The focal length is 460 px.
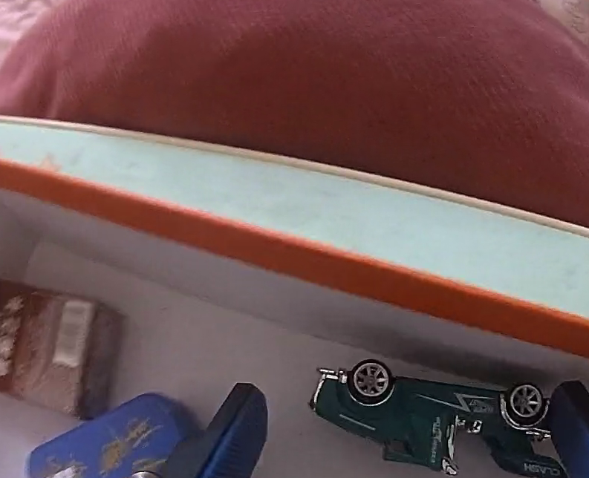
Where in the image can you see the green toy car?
(434, 423)

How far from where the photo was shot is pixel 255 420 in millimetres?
102

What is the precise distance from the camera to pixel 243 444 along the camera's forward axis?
0.312 ft

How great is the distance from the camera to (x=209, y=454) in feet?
0.27

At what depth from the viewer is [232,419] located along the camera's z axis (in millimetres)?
94

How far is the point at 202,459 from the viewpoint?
0.269ft
